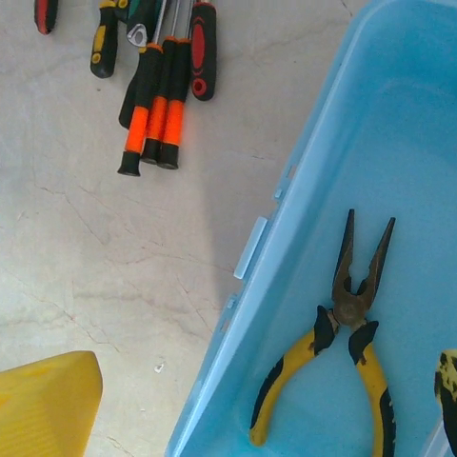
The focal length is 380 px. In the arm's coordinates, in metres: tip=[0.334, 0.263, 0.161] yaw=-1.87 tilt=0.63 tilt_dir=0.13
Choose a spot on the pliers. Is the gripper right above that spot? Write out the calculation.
Pliers: at (348, 309)
Going straight down, the gripper lands at: (333, 310)
Gap right in the image ≈ 0.009 m
Gap up in the image ≈ 0.001 m
Image right, in the arm's axes = (cos(yaw), sin(yaw)) = (cos(-1.87), sin(-1.87)) = (-0.295, -0.956)
Image up, in the arm's axes = (-sin(yaw), cos(yaw)) = (0.956, -0.295)
Move = gap right × image right + gap up × image up = 0.009 × (-0.295, -0.956) + 0.001 × (0.956, -0.295) = (-0.002, -0.009) m
Goal = tip + move = (0.334, 0.263) + (-0.002, -0.009) = (0.332, 0.254) m
Length of the move = √((-0.002)² + (-0.009)²) = 0.009 m
Lined up (within 0.02 m)? 0.009 < 0.02, so yes
